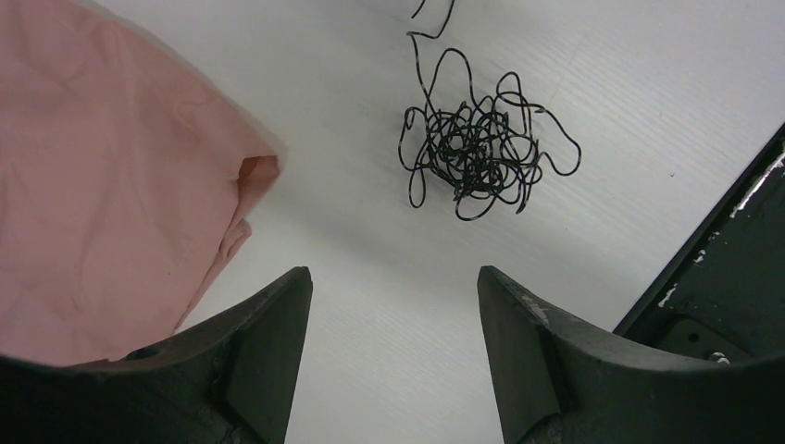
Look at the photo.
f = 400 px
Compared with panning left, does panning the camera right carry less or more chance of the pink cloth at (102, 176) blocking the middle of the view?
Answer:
less
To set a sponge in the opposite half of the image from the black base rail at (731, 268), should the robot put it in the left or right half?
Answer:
left
